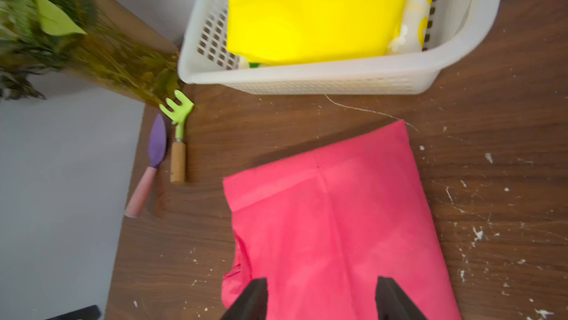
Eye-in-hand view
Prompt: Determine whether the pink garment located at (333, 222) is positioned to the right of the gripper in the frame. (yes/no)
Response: yes

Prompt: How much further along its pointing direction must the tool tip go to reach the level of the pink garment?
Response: 105 mm.

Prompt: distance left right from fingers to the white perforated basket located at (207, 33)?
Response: Should be 159 mm to the left.

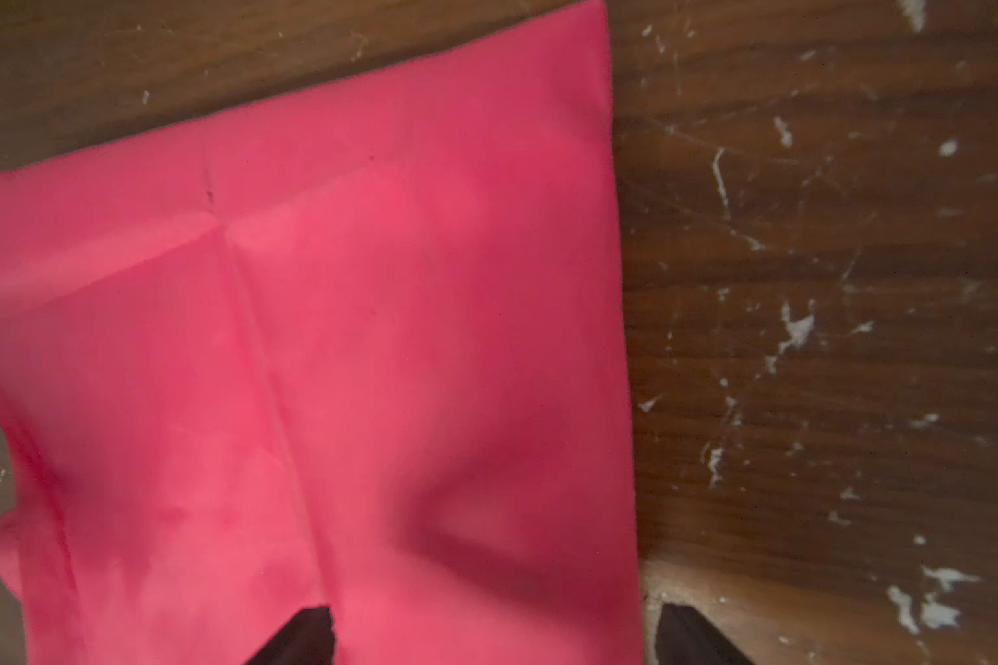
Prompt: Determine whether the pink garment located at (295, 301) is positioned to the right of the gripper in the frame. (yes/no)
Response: no

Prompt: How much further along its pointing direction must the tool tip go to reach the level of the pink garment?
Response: 44 mm.

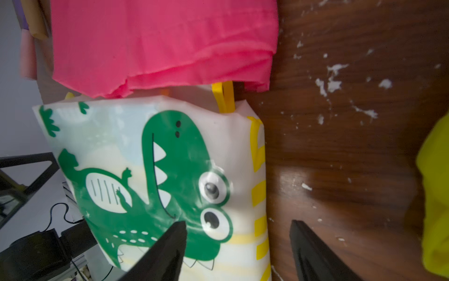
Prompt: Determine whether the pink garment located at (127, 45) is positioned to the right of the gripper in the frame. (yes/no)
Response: no

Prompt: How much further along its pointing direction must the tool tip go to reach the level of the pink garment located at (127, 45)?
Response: 53 mm.

